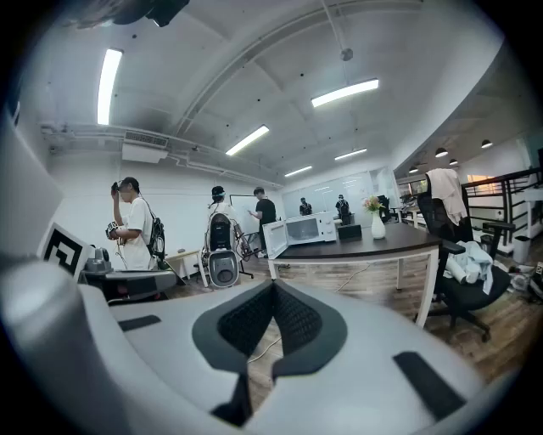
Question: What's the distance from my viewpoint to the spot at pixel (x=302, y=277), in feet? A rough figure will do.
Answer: I'd say 7 feet.

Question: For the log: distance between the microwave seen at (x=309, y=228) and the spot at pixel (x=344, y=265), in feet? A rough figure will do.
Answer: They're about 5 feet apart.

